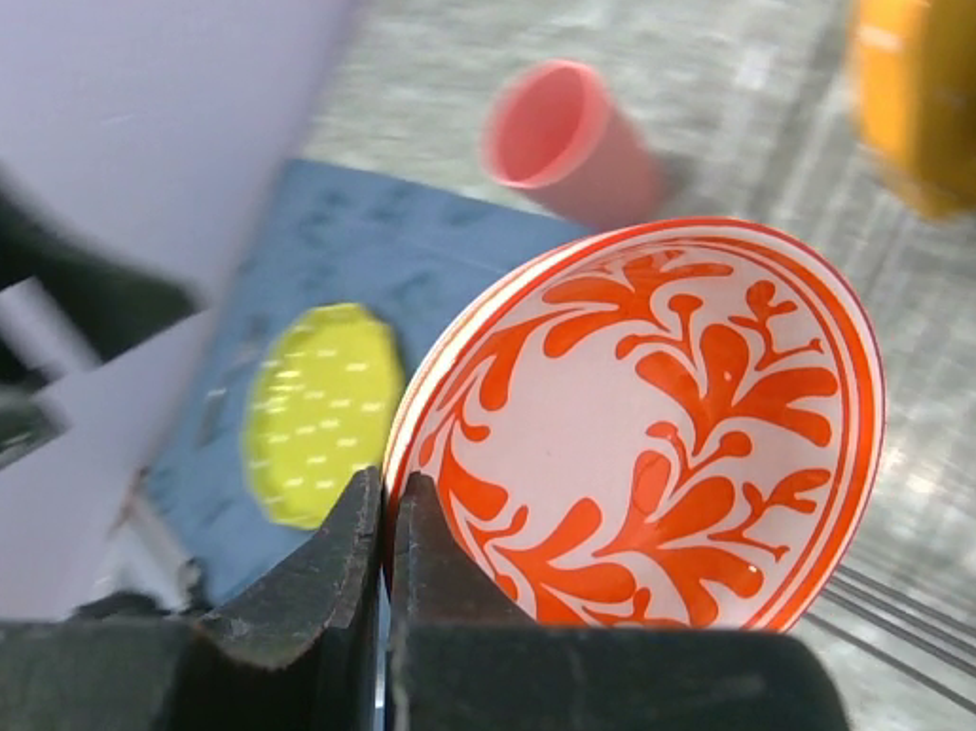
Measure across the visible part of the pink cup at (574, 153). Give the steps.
Physical size ≈ 7.3 cm
Edges: (518, 190), (626, 120)
Size in the image = √((626 − 518)² + (190 − 120)²) = 129 px
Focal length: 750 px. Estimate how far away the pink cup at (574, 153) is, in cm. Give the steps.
Distance = focal length × physical size ÷ size in the image = 750 × 7.3 ÷ 129 = 42.4 cm
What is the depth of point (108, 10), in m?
0.674
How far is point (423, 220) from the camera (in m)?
0.629
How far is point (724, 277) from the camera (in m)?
0.154
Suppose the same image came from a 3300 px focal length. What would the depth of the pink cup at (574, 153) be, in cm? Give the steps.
Distance = focal length × physical size ÷ size in the image = 3300 × 7.3 ÷ 129 = 186.7 cm
